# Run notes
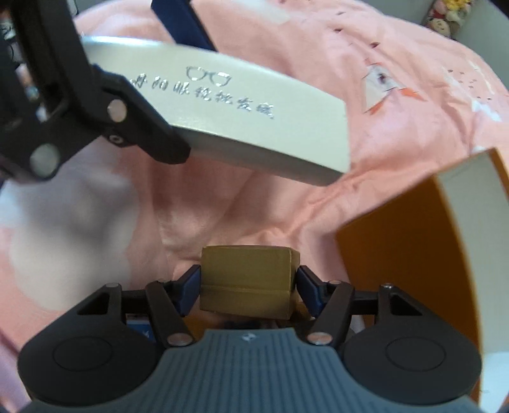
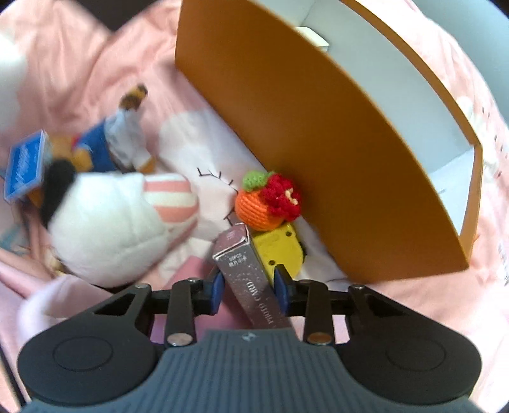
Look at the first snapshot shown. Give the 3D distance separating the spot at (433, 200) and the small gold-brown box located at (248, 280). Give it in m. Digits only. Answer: 0.11
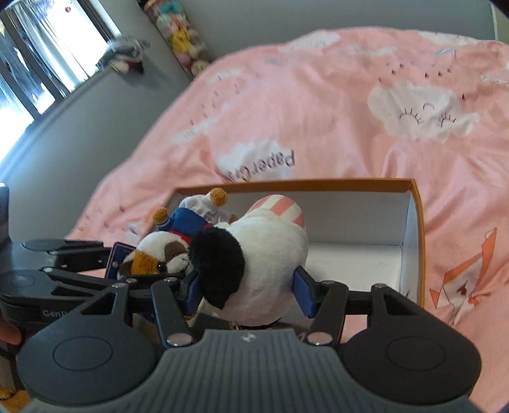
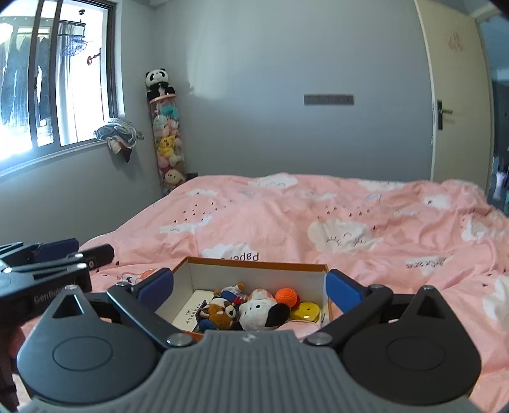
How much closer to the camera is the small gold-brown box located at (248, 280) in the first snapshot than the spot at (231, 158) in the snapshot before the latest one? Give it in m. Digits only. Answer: 0.31
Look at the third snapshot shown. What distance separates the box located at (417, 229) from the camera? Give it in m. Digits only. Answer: 0.17
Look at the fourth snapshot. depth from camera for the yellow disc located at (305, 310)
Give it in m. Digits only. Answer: 0.44
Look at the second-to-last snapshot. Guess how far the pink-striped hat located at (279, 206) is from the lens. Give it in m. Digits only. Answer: 0.16
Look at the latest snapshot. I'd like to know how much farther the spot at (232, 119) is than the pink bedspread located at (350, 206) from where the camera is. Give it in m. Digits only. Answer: 1.38
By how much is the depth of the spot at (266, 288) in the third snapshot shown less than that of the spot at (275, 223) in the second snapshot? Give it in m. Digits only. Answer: 0.07
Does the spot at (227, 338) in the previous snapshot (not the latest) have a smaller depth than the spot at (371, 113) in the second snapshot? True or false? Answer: true
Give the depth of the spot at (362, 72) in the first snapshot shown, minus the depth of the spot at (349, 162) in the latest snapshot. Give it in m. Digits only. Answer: -1.71
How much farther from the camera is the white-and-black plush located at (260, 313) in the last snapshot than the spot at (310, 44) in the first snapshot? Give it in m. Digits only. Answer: 0.13
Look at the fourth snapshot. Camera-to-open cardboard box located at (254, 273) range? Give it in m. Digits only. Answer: 0.48
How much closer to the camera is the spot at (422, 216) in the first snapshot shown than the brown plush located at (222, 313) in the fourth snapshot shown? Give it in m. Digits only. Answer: 0.30
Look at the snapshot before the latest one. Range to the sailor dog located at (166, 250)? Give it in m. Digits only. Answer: 0.15
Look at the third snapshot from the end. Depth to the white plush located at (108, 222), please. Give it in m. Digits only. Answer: 0.12
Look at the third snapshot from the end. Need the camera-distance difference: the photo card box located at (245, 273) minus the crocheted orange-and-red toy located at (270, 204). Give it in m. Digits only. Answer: -0.06
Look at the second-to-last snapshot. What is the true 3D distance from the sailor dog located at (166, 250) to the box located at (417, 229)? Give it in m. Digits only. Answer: 0.20
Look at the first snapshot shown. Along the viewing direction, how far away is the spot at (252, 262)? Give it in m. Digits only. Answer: 0.12
